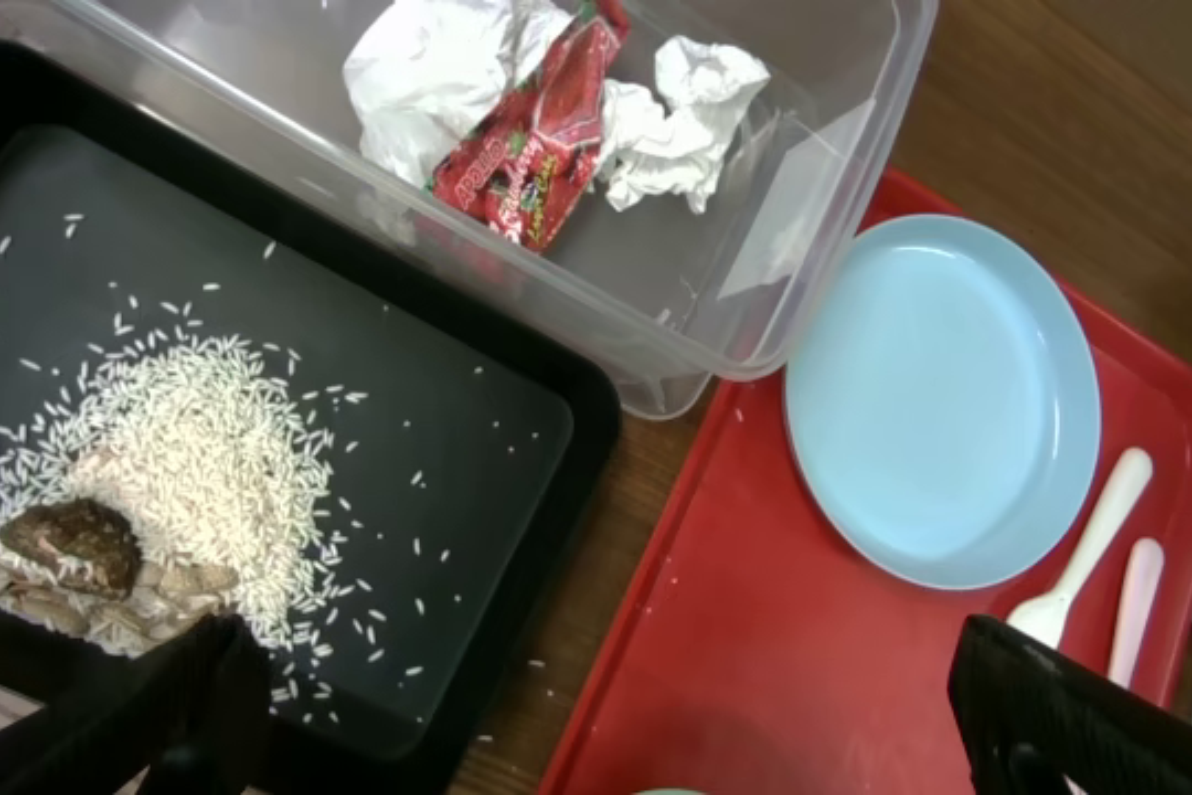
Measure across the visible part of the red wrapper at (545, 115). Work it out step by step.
Physical span ≈ 4.3 cm
Edges: (516, 88), (594, 160)
Apparent span = √((594 - 516)² + (160 - 88)²) = 106 px
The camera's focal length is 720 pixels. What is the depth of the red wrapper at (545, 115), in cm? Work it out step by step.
Distance from the camera = focal length × physical span / apparent span = 720 × 4.3 / 106 = 29.2 cm
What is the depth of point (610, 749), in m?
0.31
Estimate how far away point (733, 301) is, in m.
0.29
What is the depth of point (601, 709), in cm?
30.8
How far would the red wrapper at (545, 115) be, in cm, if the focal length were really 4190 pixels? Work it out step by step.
Distance from the camera = focal length × physical span / apparent span = 4190 × 4.3 / 106 = 170.0 cm
